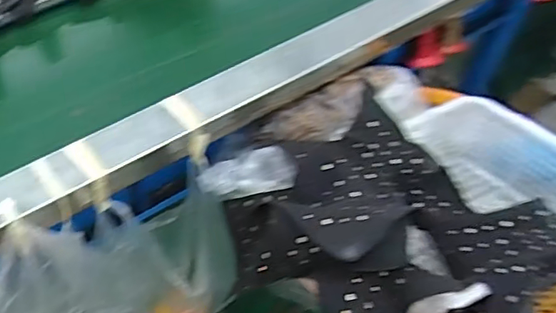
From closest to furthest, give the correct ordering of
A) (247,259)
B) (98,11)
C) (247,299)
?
(247,259) < (98,11) < (247,299)

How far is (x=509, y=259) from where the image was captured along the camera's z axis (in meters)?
0.836

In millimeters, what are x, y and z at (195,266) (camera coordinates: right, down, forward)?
(-149, 198, 959)

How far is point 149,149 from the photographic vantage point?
786 millimetres

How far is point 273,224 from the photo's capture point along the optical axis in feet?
2.518

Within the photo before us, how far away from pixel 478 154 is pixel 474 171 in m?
0.031

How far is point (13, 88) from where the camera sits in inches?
42.66

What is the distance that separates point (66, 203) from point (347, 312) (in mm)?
406

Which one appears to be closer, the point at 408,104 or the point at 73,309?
the point at 73,309

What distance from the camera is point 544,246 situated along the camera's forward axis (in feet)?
2.728

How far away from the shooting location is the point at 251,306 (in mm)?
1288

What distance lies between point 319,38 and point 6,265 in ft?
2.168

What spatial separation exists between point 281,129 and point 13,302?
519 mm

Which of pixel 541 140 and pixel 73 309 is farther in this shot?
pixel 541 140

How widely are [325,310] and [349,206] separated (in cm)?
15.3

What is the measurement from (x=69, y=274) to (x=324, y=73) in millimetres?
551

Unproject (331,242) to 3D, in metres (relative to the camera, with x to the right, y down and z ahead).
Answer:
(0.066, 0.116, 0.758)

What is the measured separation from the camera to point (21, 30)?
102.3 cm

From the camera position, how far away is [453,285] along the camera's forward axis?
0.769 m

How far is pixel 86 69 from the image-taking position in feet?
3.851

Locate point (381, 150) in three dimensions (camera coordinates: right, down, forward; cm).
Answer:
(16.2, -0.9, 96.4)

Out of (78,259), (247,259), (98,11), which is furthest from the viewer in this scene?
(98,11)

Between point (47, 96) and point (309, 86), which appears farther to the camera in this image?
point (47, 96)
